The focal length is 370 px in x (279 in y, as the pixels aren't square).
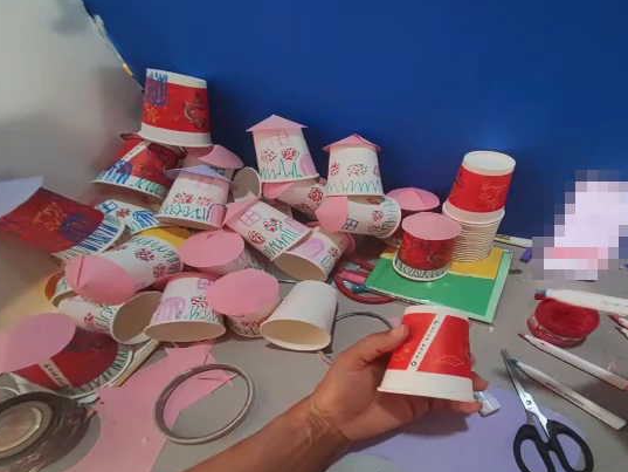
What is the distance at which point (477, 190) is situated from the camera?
0.363 meters

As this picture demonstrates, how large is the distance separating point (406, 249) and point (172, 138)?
0.983 ft

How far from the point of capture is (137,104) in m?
0.483

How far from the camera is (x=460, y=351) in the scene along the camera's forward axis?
0.253 metres

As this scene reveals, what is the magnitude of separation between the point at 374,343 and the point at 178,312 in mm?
201

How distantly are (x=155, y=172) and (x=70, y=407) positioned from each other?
30.6 centimetres

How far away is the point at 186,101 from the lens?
43.0cm

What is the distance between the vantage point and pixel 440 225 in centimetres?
38.4

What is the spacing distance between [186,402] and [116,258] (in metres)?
0.188

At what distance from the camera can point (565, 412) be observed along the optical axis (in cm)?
28.9

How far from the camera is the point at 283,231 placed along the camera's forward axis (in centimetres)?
42.3

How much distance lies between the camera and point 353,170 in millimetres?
405

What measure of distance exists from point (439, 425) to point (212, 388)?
0.717ft

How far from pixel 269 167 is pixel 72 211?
7.28 inches

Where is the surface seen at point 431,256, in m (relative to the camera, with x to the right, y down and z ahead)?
(0.130, 0.031, 0.396)

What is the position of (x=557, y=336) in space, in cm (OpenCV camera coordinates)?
(24.8, 13.8, 33.2)

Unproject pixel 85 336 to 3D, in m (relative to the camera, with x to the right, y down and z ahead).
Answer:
(-0.195, 0.120, 0.379)

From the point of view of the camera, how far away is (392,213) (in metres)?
0.427
